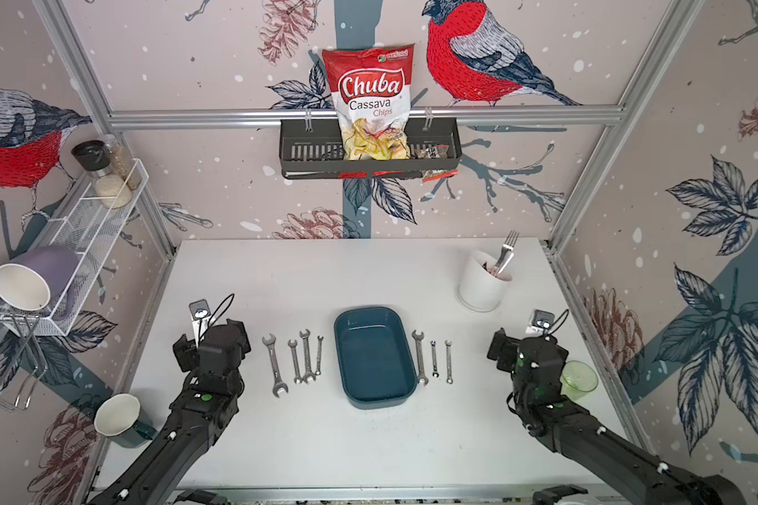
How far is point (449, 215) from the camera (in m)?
1.227
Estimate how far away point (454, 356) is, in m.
0.995
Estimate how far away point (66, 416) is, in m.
0.839
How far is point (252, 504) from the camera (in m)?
0.811
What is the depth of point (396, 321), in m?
0.993
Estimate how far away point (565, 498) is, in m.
0.650
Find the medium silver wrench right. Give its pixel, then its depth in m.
(417, 336), 1.033 m
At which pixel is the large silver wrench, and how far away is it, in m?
(280, 387), 0.940 m
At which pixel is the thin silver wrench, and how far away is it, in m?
(319, 371), 0.972 m
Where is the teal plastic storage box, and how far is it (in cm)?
(373, 347), 100.3 cm
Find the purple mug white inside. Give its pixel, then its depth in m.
(53, 275), 0.617 m
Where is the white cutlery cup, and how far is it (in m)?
(477, 292), 1.042 m
